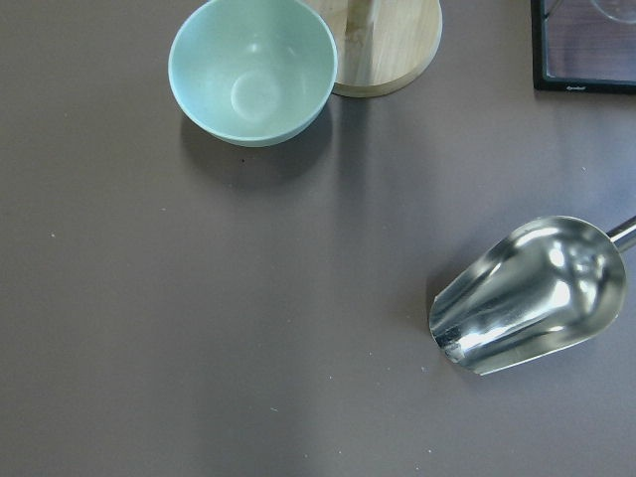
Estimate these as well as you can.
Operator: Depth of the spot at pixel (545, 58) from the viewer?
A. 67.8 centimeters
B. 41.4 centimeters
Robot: B
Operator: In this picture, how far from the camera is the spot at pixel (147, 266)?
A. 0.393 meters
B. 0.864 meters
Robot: A
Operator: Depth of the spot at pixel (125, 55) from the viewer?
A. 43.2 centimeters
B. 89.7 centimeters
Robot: A
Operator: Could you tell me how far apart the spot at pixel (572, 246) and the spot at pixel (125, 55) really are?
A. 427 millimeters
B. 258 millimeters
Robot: A
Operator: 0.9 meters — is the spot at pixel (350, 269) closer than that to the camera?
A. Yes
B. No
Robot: A
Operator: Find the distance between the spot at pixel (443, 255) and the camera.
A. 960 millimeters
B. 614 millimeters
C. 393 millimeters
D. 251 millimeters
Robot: C
